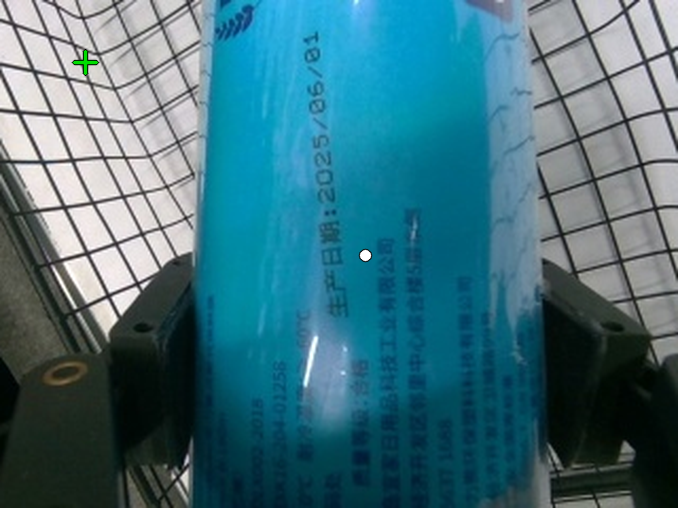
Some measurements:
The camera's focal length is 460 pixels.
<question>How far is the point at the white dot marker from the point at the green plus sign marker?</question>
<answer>153 mm</answer>
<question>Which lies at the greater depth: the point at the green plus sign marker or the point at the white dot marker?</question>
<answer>the point at the green plus sign marker</answer>
